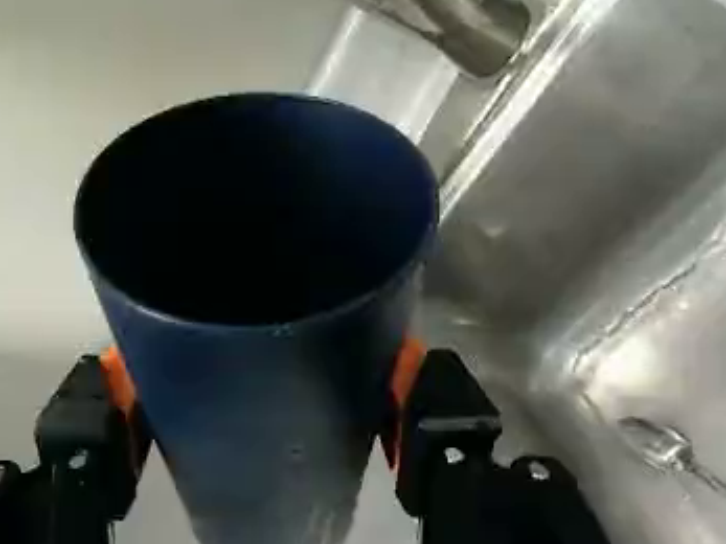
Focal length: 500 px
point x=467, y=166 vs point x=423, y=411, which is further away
Probably point x=467, y=166.
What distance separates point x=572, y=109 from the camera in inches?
Estimated at 15.3 in.
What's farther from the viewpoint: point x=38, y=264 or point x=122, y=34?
I think point x=38, y=264.
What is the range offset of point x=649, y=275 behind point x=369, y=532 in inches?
2.9 in behind.
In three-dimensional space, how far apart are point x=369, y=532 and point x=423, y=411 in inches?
My estimate is 12.7 in.
